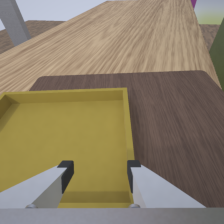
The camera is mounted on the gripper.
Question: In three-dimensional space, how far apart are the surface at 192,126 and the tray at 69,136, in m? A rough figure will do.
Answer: 0.19 m

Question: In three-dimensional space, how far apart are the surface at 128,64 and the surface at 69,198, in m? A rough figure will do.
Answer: 0.32 m

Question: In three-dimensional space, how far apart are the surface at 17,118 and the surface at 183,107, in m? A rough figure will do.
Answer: 0.29 m

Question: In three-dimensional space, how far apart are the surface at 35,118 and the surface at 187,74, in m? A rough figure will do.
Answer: 0.33 m

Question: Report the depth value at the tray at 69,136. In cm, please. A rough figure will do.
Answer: 21 cm

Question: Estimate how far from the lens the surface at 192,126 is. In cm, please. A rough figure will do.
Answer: 22 cm

